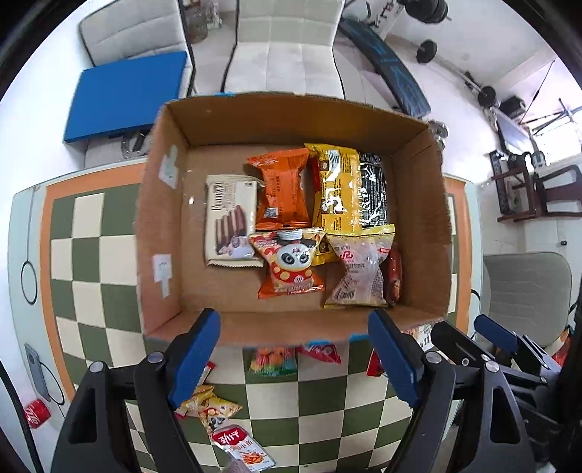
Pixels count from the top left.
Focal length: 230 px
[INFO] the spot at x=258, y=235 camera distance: 0.244 meters
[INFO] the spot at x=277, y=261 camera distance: 0.238 meters
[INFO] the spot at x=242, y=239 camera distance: 0.247 meters
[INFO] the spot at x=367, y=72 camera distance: 1.235 meters
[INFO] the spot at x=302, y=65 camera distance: 0.647 meters
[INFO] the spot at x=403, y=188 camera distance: 0.293 meters
